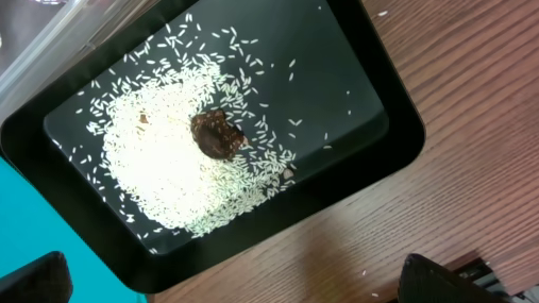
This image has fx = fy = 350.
The remaining forward travel before the fingers are even with the black tray seen at column 376, row 136 is 185 mm.
The lateral move that lines the hand up with the black tray seen at column 376, row 136 is 115 mm to the right.
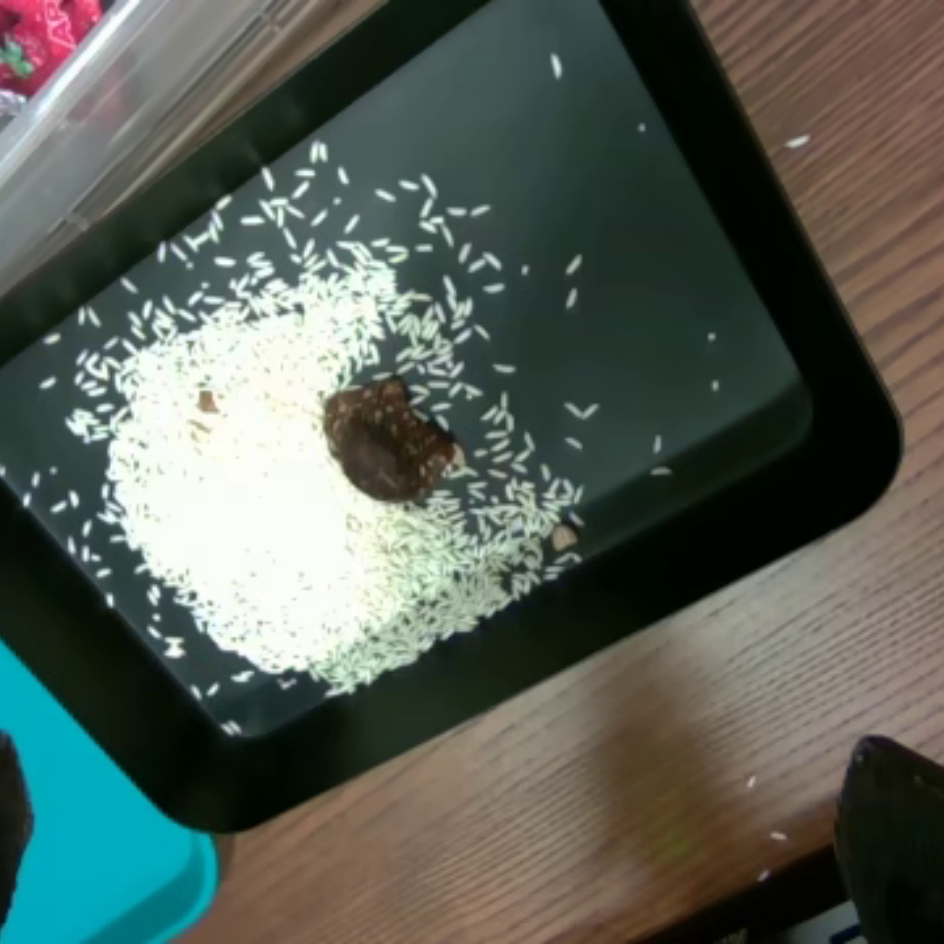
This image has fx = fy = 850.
The remaining forward travel before the fingers are even with the black tray seen at column 782, row 444 is 185 mm.
The lateral move that lines the hand up with the black tray seen at column 782, row 444 is 115 mm to the right.
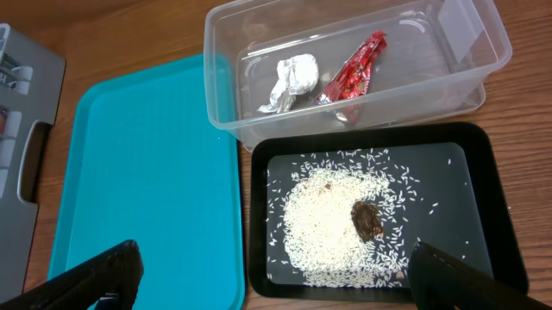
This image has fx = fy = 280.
The remaining forward travel before the fingers are even with the black tray seen at column 470, row 186 is 207 mm.
The lateral move that lines the hand up with the black tray seen at column 470, row 186 is 227 mm to the right.
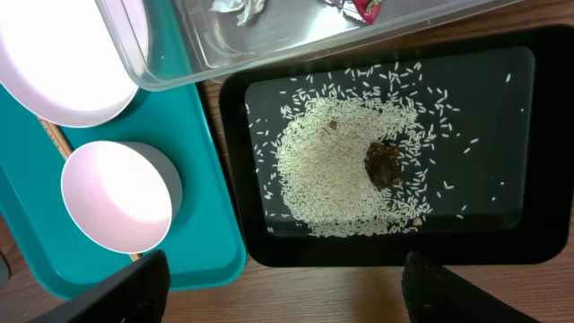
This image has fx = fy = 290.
The remaining forward travel before the fingers are even with the black tray seen at column 523, row 237 is 141 mm.
The lateral move that lines the hand up with the black tray seen at column 523, row 237 is 218 mm to the right.
